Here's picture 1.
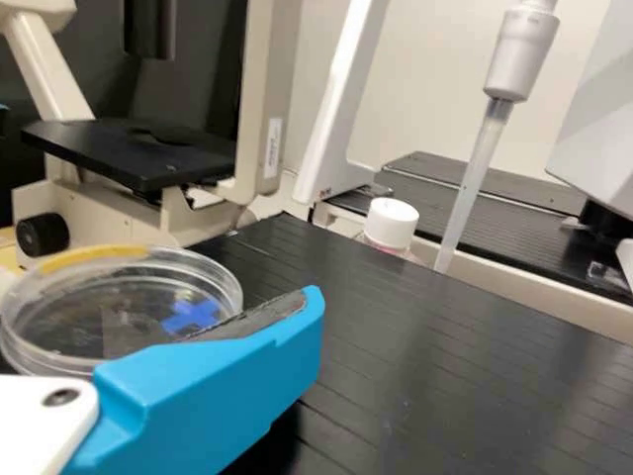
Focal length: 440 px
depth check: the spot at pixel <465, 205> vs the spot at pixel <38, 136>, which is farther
the spot at pixel <38, 136>
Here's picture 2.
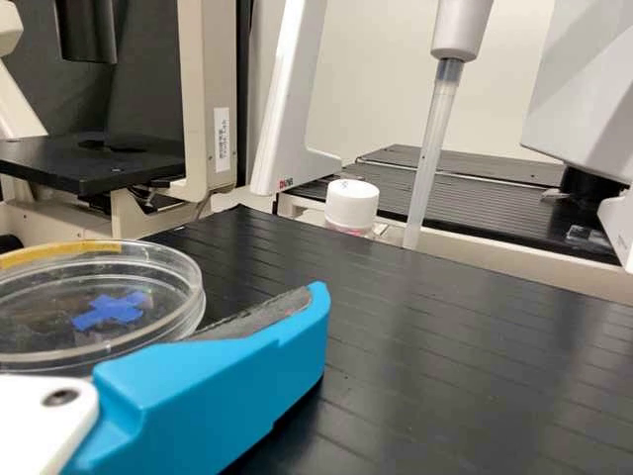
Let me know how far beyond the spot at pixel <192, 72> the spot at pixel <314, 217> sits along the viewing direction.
0.088 m
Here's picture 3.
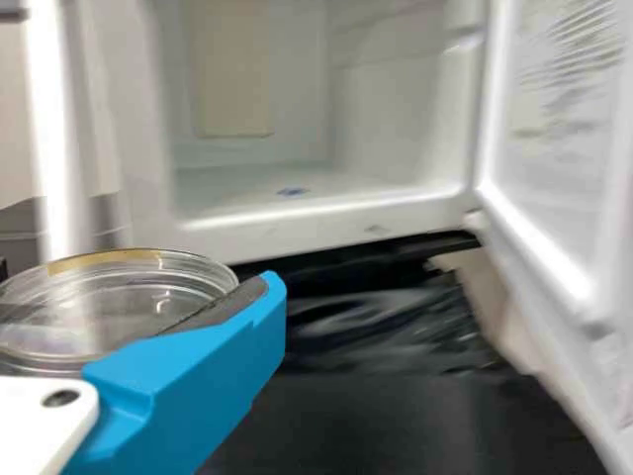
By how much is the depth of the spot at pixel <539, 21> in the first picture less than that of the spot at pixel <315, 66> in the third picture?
0.235 m
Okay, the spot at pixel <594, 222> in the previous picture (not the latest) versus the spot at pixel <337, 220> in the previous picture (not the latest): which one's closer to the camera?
the spot at pixel <337, 220> in the previous picture (not the latest)
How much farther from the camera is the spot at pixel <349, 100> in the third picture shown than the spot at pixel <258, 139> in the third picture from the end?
0.123 m
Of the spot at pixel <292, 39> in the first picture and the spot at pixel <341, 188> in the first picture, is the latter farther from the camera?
yep
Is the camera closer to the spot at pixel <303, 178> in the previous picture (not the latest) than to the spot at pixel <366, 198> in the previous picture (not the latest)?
nope
